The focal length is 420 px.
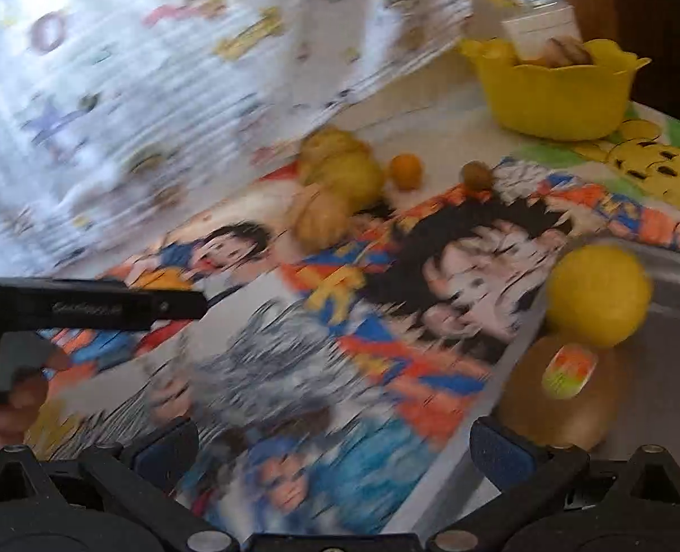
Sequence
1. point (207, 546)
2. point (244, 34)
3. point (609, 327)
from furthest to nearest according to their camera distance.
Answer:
point (244, 34), point (609, 327), point (207, 546)

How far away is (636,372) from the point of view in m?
0.184

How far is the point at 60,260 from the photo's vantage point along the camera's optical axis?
33.7 cm

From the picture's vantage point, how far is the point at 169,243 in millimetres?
411

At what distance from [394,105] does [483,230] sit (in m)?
0.238

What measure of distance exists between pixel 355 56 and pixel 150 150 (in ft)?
0.749

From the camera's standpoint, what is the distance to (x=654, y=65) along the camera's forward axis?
1.573ft

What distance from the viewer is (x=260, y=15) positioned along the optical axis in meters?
0.314

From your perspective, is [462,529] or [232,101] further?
[232,101]

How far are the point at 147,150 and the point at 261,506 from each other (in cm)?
29.4

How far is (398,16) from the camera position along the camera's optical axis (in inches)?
15.18

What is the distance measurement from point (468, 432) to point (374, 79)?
0.371 m

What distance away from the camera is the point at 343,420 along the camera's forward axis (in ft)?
0.686

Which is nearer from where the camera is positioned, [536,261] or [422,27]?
[536,261]

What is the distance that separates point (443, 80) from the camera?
48.9 cm

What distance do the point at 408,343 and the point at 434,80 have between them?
381 millimetres

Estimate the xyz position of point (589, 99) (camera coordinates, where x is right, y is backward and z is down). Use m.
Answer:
(0.242, -0.336, -0.180)

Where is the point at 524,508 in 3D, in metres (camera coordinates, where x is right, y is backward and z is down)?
(0.032, -0.059, 0.039)

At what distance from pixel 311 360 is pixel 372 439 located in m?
0.068

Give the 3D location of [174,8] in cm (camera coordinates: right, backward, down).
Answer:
(-13.3, -27.6, -22.4)

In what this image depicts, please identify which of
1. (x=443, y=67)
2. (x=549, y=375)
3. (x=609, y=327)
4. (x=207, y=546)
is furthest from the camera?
(x=443, y=67)

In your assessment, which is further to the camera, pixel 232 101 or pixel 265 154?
pixel 265 154

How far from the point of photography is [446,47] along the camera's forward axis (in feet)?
1.447
